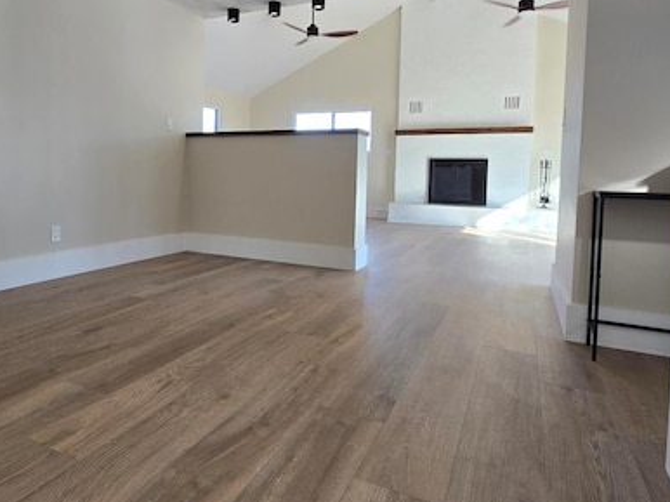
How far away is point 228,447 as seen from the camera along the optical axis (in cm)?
133

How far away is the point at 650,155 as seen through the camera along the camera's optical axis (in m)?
2.13

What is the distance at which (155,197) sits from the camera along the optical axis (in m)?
3.80

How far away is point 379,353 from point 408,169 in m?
5.78

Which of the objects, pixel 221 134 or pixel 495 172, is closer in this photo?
pixel 221 134

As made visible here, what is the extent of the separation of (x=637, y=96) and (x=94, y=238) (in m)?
3.52

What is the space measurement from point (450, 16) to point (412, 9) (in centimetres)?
65

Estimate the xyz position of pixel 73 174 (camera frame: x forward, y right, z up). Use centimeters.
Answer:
(304, -192, 56)

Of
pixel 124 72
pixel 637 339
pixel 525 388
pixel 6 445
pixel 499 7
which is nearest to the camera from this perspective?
pixel 6 445

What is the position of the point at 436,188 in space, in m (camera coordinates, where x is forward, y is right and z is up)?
(7.35, 1.62, 1.07)

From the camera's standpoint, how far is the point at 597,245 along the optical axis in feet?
7.08

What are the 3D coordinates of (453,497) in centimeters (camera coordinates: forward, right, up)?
(121, 28, -59)

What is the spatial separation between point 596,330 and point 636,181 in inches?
28.1

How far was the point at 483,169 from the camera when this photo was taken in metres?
7.05

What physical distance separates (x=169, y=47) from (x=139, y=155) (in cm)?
106

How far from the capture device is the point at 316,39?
724cm

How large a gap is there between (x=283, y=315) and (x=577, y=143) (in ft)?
5.81

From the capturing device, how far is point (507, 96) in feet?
22.5

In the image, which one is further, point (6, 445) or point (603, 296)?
point (603, 296)

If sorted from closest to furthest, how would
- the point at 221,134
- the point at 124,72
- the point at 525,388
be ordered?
the point at 525,388, the point at 124,72, the point at 221,134

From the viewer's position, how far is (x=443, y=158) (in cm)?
724

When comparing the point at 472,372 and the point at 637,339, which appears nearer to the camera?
the point at 472,372

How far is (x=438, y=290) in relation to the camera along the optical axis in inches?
124
